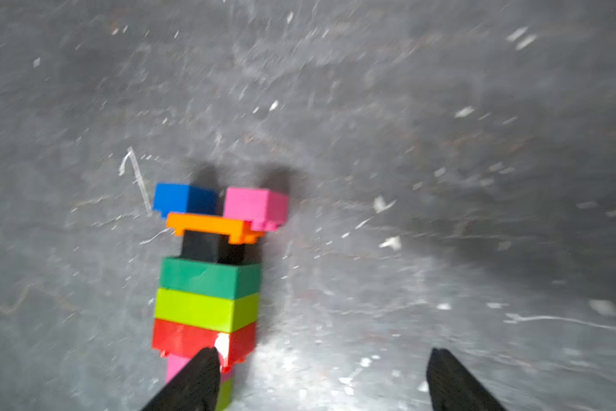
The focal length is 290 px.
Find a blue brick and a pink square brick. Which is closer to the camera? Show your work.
Blue brick: at (177, 197), depth: about 20.9 cm
Pink square brick: at (259, 205), depth: about 18.7 cm
Compare the depths: 18.7 < 20.9
Answer: pink square brick
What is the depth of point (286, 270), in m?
0.208
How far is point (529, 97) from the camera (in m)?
0.172
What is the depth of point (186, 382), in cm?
7.6
